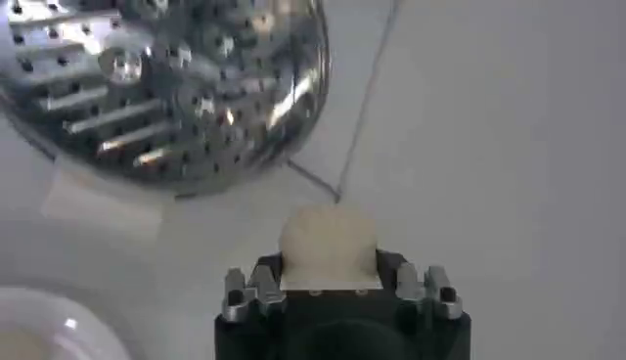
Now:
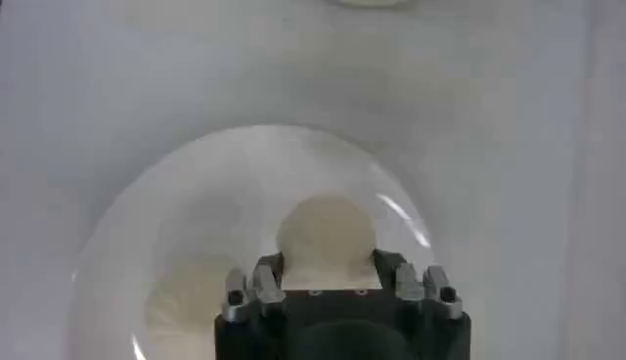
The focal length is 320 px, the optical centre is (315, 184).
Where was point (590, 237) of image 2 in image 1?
out of view
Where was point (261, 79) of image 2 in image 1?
[22, 235]
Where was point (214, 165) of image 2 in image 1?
out of view
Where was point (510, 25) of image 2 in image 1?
[263, 216]
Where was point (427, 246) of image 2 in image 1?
out of view
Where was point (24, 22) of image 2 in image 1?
out of view
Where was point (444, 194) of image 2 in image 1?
[171, 340]
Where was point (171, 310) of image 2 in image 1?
out of view
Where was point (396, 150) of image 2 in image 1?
[136, 301]
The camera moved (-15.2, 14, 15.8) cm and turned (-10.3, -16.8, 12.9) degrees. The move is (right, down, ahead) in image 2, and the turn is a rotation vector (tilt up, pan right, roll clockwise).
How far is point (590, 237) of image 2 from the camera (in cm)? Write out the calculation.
Same point in image 1: out of view, so can't triangulate
Estimated depth: about 36.7 cm
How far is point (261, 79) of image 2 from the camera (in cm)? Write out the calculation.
Same point in image 1: (22, 235)
Lens distortion: small
Without the rotation = (22, 235) rotated by (10.3, 16.8, -12.9) degrees = (174, 215)
Disparity in y = 215 - 79 = 136 px
Pixels from centre = 215 - 184 = 31 px
Depth = (focal length * move down - pixels from centre * move ahead) / disparity = (320 * 14 - 31 * 15.8) / 136 = (4480 - 489.8) / 136 = 3990.2 / 136 = 29.3 cm
